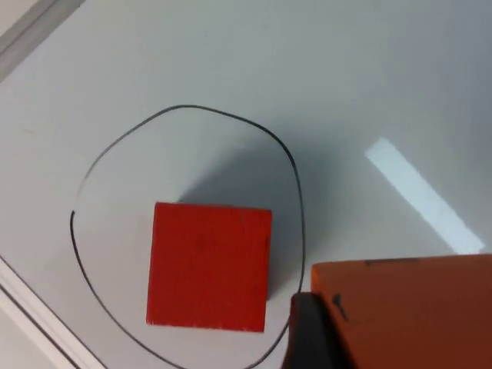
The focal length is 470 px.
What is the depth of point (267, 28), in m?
0.258
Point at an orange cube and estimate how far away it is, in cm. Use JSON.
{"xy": [407, 311], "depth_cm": 11.1}
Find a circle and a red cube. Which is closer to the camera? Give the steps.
Circle: at (296, 184), depth ≈ 25.3 cm
Red cube: at (208, 265), depth ≈ 19.3 cm
Comparison: 19.3 < 25.3
Closer: red cube
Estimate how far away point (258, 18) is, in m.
0.258
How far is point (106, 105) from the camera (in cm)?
25.5
